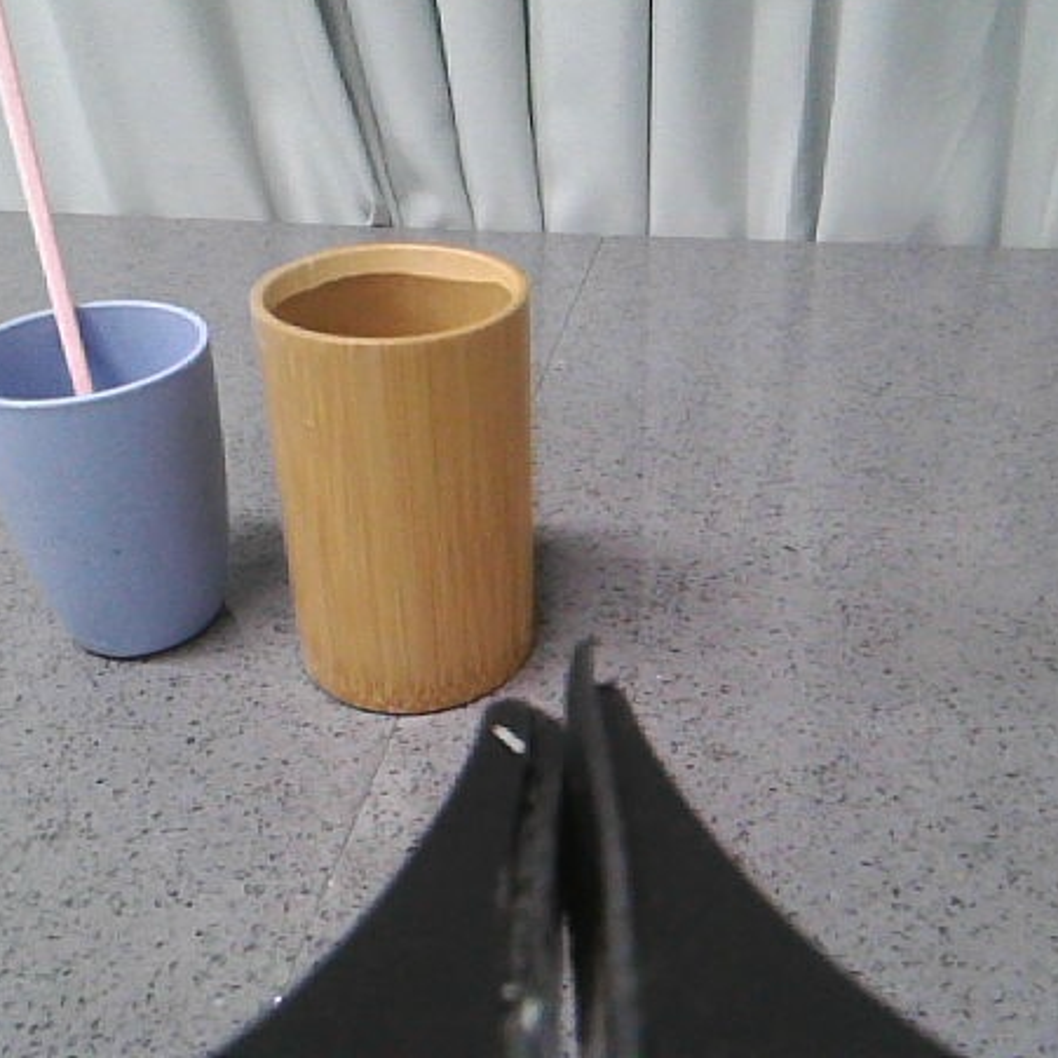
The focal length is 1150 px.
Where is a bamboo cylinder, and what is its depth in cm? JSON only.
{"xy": [390, 343], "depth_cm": 30.9}
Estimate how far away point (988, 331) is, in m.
0.619
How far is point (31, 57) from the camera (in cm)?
79.5
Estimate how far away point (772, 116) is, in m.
0.729
